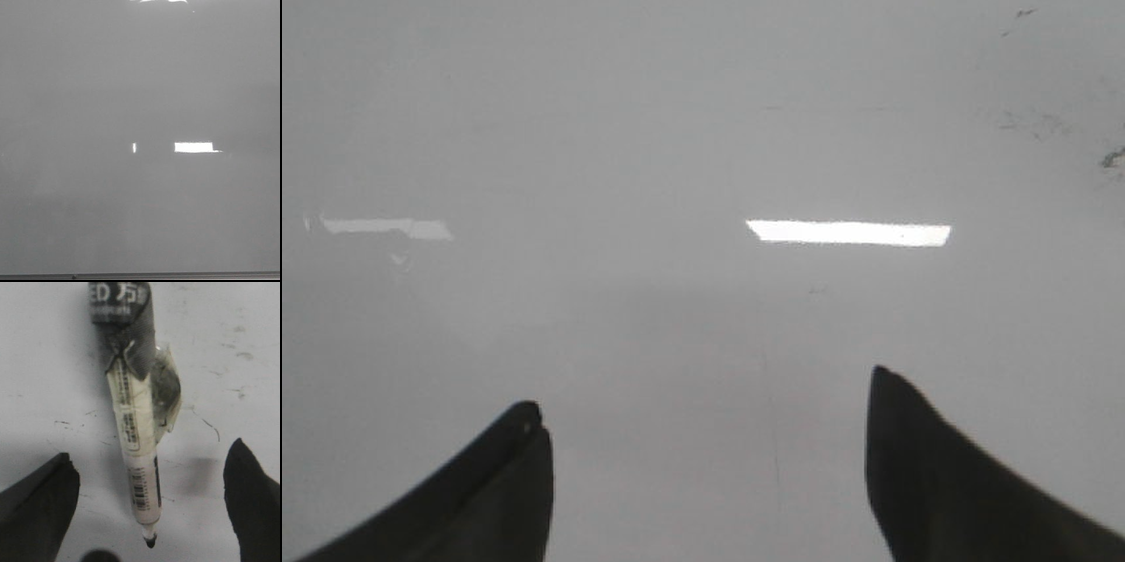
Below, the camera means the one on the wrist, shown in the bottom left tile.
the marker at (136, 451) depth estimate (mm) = 115
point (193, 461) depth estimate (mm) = 145
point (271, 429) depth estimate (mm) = 133
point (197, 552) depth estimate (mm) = 168
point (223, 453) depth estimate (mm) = 141
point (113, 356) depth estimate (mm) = 91
